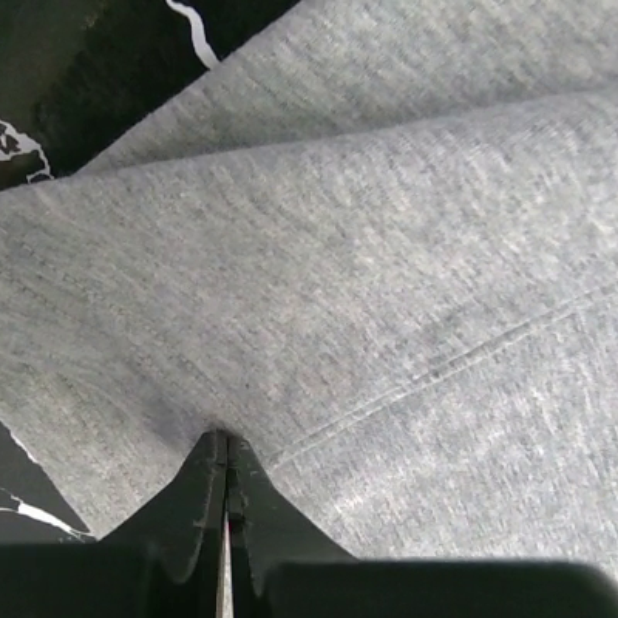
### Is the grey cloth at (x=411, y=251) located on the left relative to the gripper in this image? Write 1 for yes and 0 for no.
0

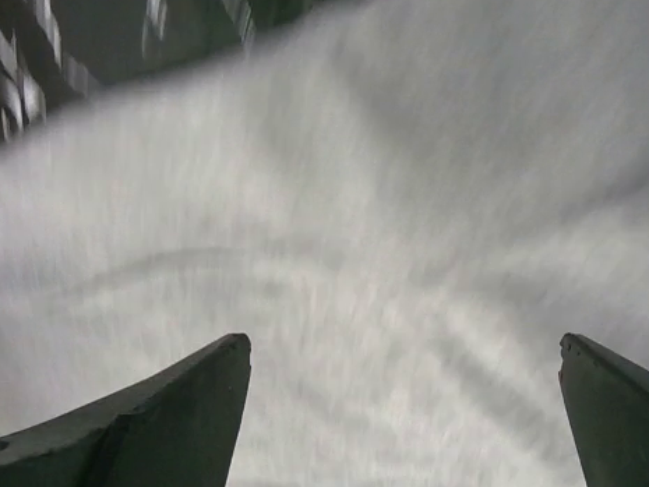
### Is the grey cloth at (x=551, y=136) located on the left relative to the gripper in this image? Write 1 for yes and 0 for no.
0

